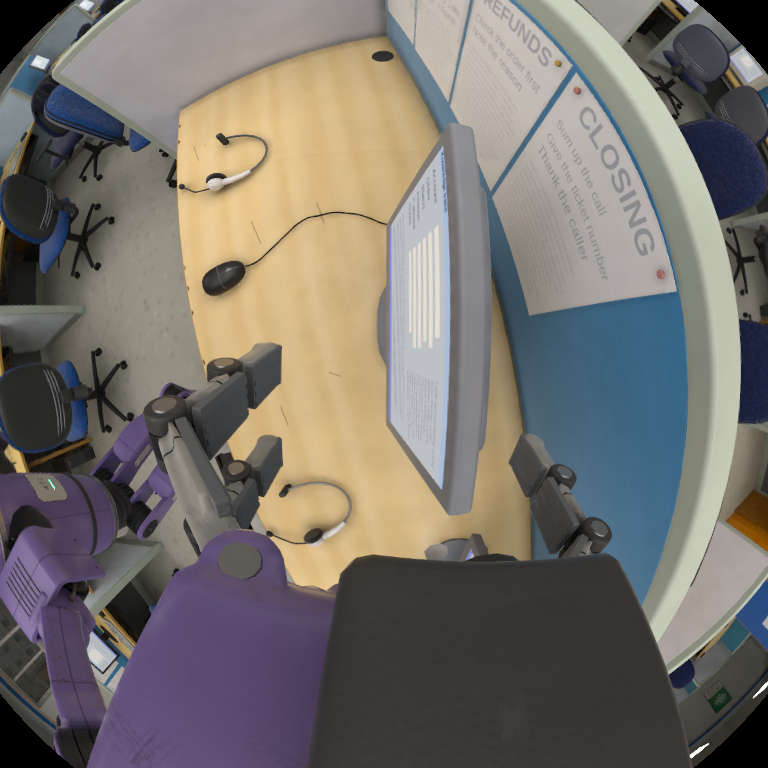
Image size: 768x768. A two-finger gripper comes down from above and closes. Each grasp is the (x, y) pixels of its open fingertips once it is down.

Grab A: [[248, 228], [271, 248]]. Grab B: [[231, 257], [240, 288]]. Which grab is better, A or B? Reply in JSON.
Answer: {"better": "B", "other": "slips"}

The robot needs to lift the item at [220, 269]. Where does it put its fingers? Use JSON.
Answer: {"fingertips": [[223, 260], [234, 293]]}

